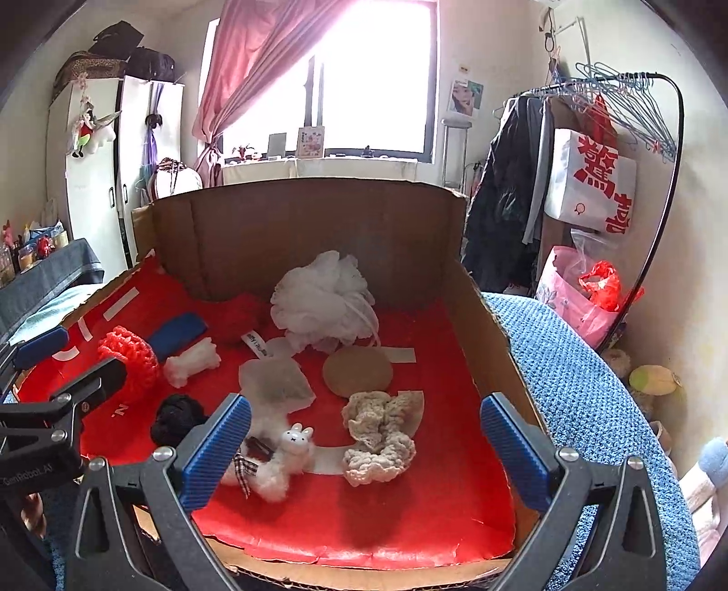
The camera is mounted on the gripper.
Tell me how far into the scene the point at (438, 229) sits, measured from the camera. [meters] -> 0.257
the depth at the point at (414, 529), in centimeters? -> 11.2
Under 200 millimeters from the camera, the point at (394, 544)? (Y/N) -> Y
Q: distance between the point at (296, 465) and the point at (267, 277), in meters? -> 0.209
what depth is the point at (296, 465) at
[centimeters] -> 13.6
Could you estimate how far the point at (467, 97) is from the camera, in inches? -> 49.9
